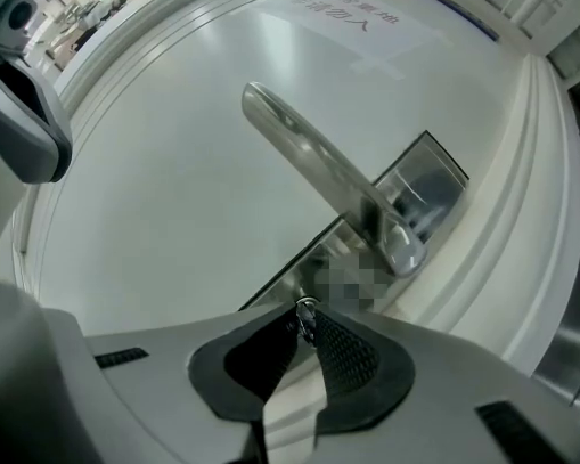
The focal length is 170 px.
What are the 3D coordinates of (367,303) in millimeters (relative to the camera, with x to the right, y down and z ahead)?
(57, 55, 118)

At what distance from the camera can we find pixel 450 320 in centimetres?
8.8

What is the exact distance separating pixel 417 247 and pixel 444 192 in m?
0.10

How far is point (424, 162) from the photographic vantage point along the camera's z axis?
0.397ft

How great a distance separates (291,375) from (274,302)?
0.07 metres

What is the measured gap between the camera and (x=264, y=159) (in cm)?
14.6

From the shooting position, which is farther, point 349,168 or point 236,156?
point 236,156

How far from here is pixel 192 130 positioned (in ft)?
0.52

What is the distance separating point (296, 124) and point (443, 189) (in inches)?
5.61

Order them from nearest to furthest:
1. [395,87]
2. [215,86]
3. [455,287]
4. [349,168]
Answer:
1. [349,168]
2. [455,287]
3. [395,87]
4. [215,86]

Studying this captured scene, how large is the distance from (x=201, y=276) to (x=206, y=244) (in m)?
0.03

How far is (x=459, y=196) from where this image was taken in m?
0.11

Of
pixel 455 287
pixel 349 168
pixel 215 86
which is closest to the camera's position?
pixel 349 168

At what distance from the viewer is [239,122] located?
15.1 centimetres

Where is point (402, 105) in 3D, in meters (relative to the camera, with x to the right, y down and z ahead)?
(0.116, -0.131, 0.129)

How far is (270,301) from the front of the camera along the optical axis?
0.430 feet

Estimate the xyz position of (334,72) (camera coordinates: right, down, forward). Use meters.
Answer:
(0.046, -0.175, 0.140)

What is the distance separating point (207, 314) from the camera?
147mm

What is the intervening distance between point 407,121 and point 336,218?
0.13 meters

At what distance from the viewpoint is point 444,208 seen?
11.6 cm

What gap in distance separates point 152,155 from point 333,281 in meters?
0.23
